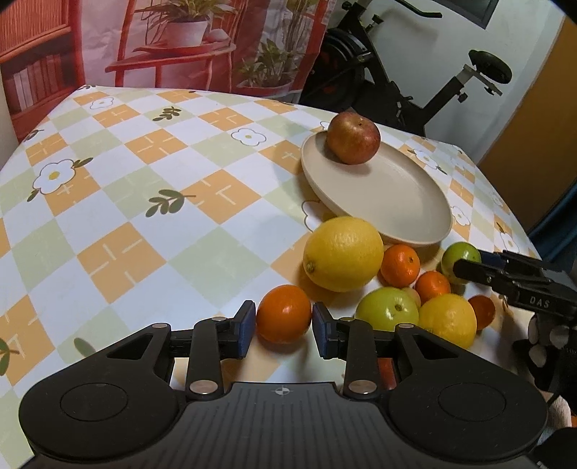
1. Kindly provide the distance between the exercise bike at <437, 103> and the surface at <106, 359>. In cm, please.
approx. 131.1cm
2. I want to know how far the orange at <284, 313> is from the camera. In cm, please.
approx. 14.3cm
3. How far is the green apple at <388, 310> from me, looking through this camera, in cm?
approx. 16.7cm
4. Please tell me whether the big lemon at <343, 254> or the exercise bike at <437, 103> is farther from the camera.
the exercise bike
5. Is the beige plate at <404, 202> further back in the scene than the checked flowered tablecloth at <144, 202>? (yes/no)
yes
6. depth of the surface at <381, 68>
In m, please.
approx. 1.009m
